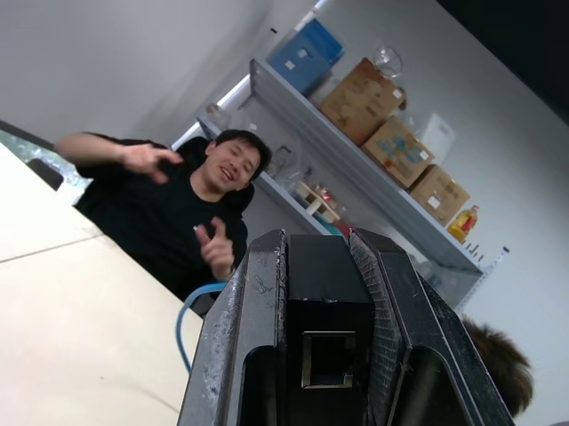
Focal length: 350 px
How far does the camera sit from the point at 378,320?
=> That's 6.9 cm.
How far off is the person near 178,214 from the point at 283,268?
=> 95.6 cm or so.
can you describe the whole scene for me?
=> the view is tilted, with a dark gripper in the foreground next to a pale tabletop. a smiling man in black sits across the table with both hands raised, and the top of someone's head shows at the lower right. behind them, wall shelves hold cardboard boxes, a blue container and assorted small items.
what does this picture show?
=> a tilted view past a gripper of a man gesturing beside a table, with cluttered shelves on the wall behind him.
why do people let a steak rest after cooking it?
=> resting helps the meat hold on to more of its juices when you cut it.
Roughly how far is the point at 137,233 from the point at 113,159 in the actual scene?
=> That's roughly 19.6 cm.
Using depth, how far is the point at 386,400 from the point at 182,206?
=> approx 99.1 cm
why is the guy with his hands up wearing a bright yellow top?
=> his top is actually black.
